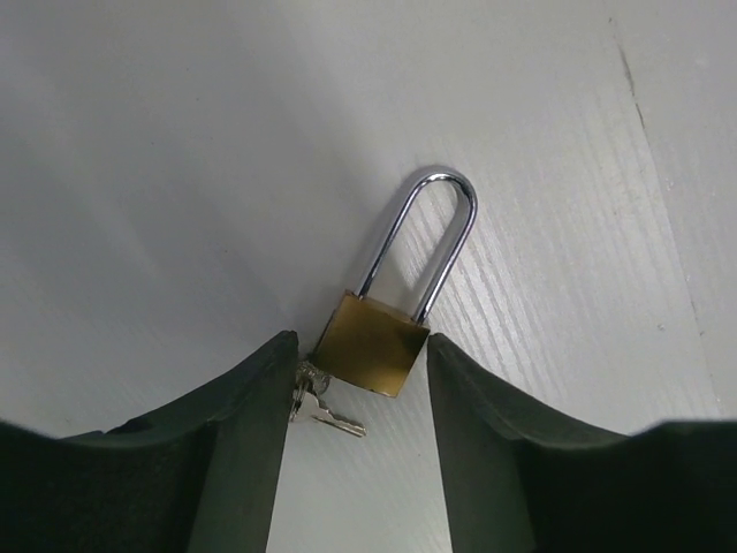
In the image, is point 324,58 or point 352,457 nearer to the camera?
point 324,58

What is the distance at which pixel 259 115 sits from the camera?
0.418 feet

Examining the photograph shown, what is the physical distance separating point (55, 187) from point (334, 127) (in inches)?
3.24

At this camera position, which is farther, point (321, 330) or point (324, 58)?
point (321, 330)

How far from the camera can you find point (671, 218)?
0.149 m

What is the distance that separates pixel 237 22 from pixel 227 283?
0.074m

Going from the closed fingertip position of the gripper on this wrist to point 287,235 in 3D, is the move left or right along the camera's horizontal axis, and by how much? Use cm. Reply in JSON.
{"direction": "left", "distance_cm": 2.2}

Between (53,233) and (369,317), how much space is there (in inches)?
3.83

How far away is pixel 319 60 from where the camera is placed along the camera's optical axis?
12.5 cm

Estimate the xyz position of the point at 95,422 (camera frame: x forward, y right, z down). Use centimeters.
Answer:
(15.0, -9.4, 4.7)

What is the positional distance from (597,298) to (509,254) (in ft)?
0.122

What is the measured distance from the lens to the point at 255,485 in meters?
0.093

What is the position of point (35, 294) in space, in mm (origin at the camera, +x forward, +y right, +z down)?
(136, -103, 4)

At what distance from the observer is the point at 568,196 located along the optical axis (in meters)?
0.143

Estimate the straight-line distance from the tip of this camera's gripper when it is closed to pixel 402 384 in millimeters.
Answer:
24

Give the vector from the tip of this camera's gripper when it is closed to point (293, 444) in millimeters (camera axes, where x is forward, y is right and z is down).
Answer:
(11, -24, 39)

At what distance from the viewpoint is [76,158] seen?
12.6 centimetres

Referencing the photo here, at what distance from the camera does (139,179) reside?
12.9 cm

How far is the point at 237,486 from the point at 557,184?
124 millimetres

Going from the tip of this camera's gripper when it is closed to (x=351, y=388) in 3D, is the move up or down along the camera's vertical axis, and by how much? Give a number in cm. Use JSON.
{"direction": "down", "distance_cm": 1.8}

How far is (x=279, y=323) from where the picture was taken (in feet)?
0.479

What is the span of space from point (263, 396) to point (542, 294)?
0.100 meters

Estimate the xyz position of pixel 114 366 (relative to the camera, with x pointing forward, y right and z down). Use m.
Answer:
(0.145, -0.084, 0.028)

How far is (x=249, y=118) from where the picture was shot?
12.7 centimetres

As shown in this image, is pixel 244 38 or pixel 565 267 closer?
pixel 244 38
